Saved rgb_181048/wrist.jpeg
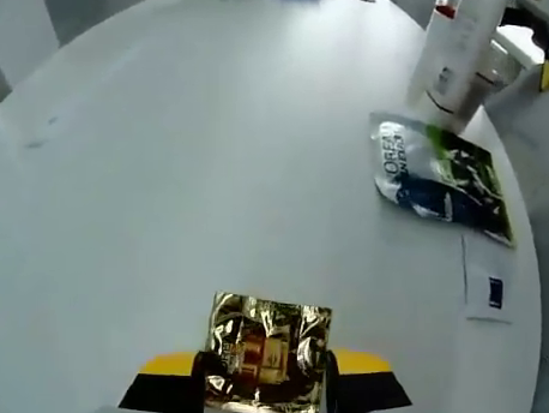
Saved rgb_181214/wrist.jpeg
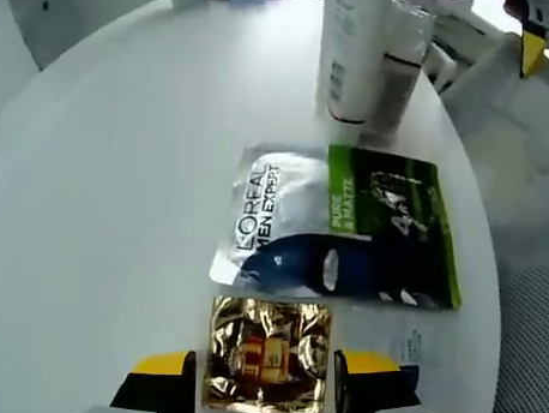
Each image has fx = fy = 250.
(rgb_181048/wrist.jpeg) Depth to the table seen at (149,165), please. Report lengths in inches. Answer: 7.1 in
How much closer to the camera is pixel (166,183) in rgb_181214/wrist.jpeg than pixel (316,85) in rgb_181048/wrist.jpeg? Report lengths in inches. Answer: 2.6 in
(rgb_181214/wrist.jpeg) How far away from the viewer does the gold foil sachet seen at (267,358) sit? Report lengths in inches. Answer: 4.5 in
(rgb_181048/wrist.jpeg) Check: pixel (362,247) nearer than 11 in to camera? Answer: Yes
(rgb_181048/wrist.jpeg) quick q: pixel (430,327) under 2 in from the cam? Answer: No
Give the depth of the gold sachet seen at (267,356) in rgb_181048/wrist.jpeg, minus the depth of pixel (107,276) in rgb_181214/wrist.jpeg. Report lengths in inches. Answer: -1.1 in
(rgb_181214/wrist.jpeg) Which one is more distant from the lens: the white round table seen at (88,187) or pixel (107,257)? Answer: The white round table seen at (88,187)
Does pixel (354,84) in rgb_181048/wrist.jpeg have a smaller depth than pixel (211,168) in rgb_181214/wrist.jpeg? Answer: No
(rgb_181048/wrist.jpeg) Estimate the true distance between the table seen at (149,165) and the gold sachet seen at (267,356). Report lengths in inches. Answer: 6.3 in
